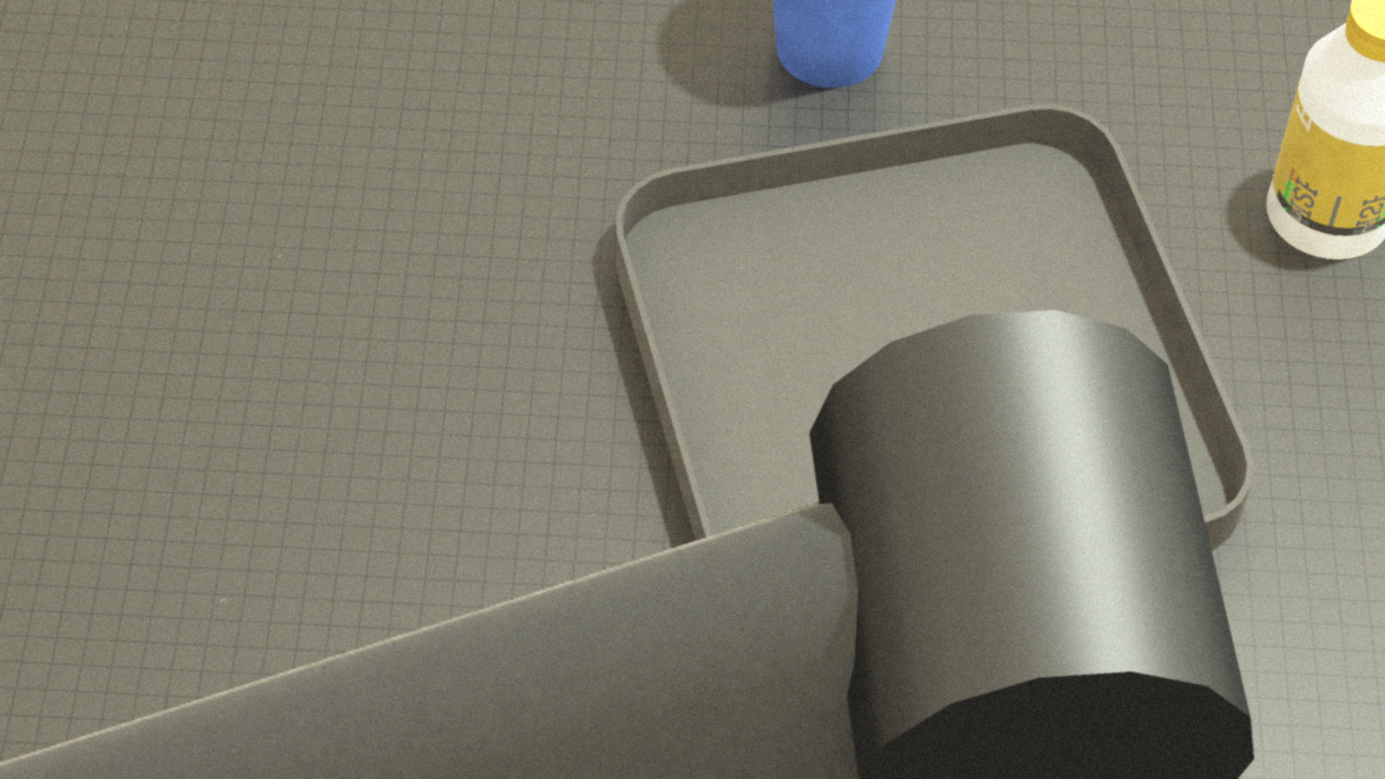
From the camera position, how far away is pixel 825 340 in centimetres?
117.5

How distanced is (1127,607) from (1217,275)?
0.814 m

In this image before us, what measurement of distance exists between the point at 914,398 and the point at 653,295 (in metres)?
0.758

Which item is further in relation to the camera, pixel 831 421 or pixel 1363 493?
pixel 1363 493

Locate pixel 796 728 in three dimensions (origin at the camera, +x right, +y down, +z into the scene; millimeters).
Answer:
(16, 51, 433)

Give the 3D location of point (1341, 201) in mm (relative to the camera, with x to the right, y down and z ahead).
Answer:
(264, -77, 1179)

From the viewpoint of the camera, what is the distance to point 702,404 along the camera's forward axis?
3.790 feet

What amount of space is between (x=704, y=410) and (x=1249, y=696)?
0.787 ft

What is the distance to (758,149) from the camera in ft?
4.061

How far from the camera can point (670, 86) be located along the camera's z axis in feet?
4.127

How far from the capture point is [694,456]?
1.141 metres

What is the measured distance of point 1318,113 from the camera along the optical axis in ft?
3.777

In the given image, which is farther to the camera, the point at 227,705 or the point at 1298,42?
the point at 1298,42

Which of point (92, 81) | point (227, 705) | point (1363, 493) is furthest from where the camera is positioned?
point (92, 81)

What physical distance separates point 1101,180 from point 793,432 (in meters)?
0.187

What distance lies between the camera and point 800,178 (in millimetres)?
1221

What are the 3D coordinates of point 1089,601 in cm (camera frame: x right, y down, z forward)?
(5.6, 3.0, 40.7)

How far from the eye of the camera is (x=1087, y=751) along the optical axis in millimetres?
418

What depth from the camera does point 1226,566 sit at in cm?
111.8

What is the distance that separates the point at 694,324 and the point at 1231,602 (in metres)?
0.242

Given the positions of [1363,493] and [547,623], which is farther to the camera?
[1363,493]

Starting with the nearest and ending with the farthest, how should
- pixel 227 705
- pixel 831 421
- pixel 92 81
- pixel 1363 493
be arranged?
pixel 831 421 < pixel 227 705 < pixel 1363 493 < pixel 92 81

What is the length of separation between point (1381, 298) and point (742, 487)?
28.3cm
